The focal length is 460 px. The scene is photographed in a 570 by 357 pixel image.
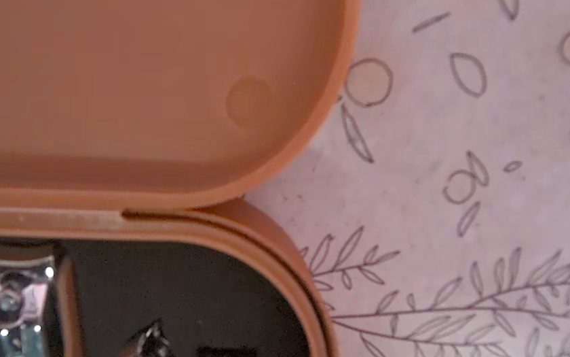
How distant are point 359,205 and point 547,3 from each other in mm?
44

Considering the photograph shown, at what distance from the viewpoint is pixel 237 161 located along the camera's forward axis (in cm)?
8.4

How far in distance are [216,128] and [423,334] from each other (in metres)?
0.061

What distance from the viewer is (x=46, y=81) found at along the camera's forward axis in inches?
3.10

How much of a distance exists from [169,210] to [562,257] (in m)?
0.079

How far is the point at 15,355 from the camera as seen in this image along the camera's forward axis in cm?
7.7

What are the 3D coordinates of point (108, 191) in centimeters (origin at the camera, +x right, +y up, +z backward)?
(-3.1, -0.2, -7.7)

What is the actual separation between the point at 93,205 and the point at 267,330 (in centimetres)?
4.1

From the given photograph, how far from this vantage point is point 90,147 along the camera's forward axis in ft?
0.266

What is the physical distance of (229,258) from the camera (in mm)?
88

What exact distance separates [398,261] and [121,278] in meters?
0.057

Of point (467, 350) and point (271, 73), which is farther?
point (467, 350)

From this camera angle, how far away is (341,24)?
8.3 cm

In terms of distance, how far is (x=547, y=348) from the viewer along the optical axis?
0.105 metres

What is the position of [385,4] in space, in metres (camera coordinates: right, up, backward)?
(0.017, 0.028, -0.088)

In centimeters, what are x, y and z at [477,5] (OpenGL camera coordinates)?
(3.2, 2.7, -8.9)

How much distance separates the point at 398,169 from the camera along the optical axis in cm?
9.4

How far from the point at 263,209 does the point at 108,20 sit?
0.142ft

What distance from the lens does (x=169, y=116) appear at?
0.270 feet

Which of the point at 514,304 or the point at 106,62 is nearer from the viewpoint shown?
the point at 106,62
